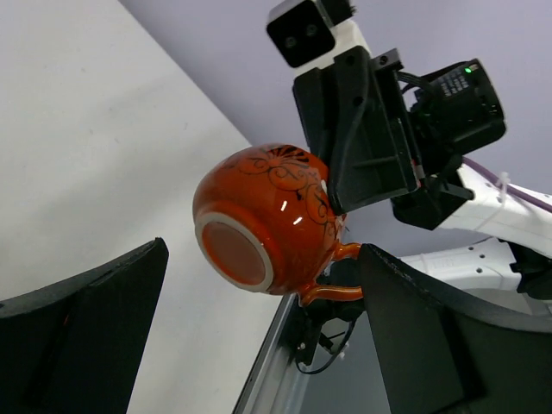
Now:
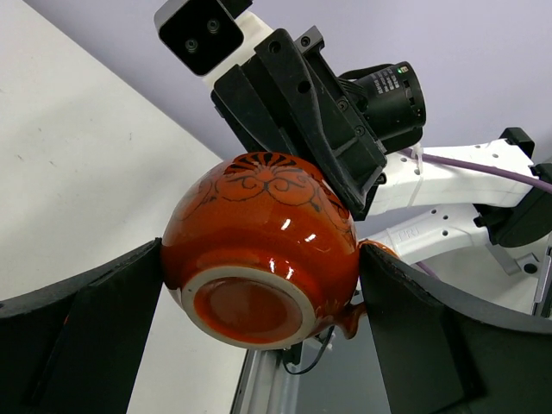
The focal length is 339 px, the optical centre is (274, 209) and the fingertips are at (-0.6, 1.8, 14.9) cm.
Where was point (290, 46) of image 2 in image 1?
[361, 63]
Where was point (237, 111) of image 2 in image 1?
[303, 107]
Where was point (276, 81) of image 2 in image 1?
[339, 90]
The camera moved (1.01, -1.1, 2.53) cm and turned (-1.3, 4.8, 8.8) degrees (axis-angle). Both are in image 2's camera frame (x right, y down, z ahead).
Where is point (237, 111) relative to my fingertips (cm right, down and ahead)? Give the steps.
In image 1: (303, 107)
Lens distortion: small
Corrected for the turn = (303, 107) rotated by (1.3, -4.8, -8.8) degrees = (258, 98)
Parallax in x = 258 - 237 = 21 px
Pixels from centre = 258 - 274 = -16 px
Depth = (focal length * move right - pixels from centre * move ahead) / parallax = (339 * 1.01 - (-16) * 2.53) / 21 = (342.39 - (-40.48)) / 21 = 382.87 / 21 = 18.2 cm
Right of the camera = (x - centre x) * depth / focal length = (237 - 274) * 18.2 / 339 = -2.0 cm
Down from the camera = (y - centre y) * depth / focal length = (111 - 209) * 18.2 / 339 = -5.3 cm
From the fingertips = (right, down, depth) - fingertips = (-2.0, -5.3, 18.2) - (-0.6, 1.8, 14.9) = (-1.4, -7.1, 3.3) cm
Would closing now pinch that exact spot? no
